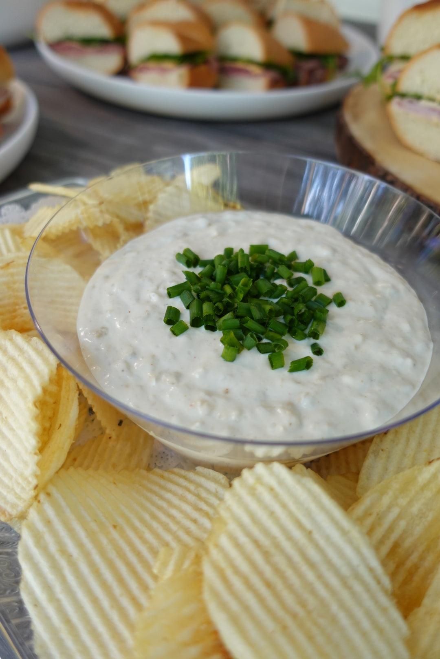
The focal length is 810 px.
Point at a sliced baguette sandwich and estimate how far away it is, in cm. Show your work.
Pixel: (172, 54)
Endpoints: (127, 47), (216, 62)
Apparent size = sqrt((216 - 127)^2 + (62 - 47)^2) = 90 px
Real size: about 7.9 cm
Distance from the camera = focal length * real size / apparent size = 810 * 7.9 / 90 = 71.1 cm
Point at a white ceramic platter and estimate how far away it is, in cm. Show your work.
Pixel: (218, 99)
Endpoints: (60, 75), (368, 70)
Apparent size = sqrt((368 - 60)^2 + (75 - 70)^2) = 308 px
Real size: about 27.2 cm
Distance from the camera = focal length * real size / apparent size = 810 * 27.2 / 308 = 71.5 cm
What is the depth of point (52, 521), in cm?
41.7
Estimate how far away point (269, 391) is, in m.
0.427
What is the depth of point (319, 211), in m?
0.545
